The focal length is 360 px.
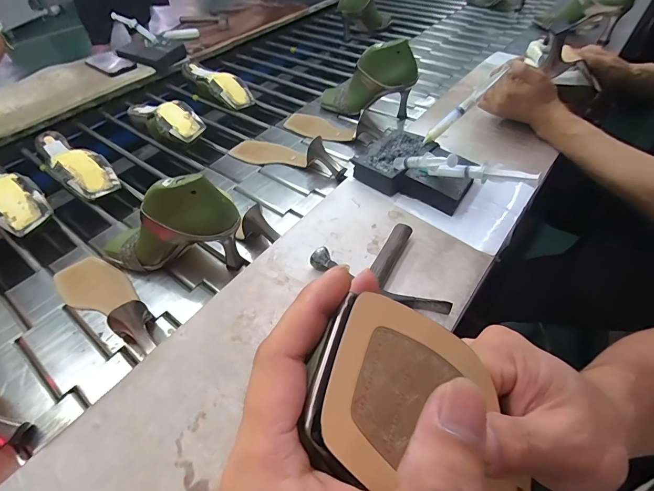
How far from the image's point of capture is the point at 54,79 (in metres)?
0.92

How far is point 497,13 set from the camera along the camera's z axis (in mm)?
1330

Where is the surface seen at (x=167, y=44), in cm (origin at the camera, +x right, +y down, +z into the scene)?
(-43.0, -54.0, 97.2)

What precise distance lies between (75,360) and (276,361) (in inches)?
17.60

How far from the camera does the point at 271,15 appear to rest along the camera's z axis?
128.9cm

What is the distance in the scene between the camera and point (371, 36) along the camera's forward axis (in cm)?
119.6

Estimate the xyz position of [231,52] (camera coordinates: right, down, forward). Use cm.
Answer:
(-29.9, -60.5, 113.5)

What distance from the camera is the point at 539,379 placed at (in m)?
0.18

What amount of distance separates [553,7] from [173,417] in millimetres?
1867

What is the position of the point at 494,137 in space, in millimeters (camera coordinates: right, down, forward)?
(296, -191, 640)

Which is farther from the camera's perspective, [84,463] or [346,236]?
[346,236]

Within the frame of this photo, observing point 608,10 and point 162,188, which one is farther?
point 608,10

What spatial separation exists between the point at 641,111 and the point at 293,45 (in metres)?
0.95

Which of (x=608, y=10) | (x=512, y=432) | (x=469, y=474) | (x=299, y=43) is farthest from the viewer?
(x=299, y=43)

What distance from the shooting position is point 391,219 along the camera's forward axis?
517mm

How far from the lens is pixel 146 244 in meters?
0.51

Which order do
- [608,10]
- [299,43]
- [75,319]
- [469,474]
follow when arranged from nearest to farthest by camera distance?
1. [469,474]
2. [75,319]
3. [608,10]
4. [299,43]

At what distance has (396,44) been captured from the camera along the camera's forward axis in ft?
2.32

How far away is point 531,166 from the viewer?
0.61 meters

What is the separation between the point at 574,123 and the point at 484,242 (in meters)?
0.29

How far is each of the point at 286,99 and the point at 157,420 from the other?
791 mm

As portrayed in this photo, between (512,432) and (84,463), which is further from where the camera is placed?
(84,463)

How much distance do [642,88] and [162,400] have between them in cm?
95.1
